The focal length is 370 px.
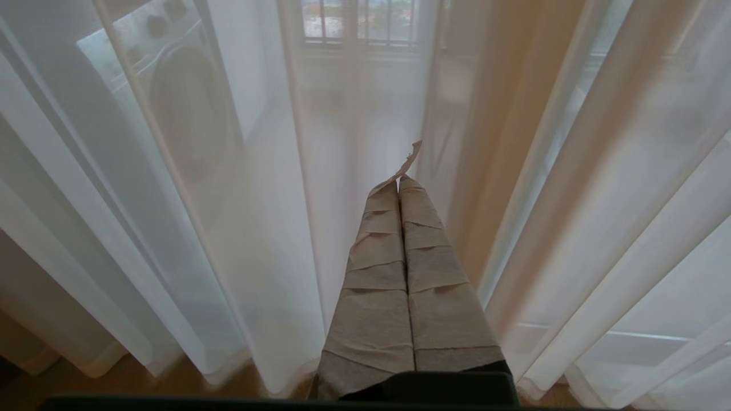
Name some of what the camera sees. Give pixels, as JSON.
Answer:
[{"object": "washing machine", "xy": [172, 97]}]

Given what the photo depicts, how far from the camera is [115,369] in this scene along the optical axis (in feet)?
3.550
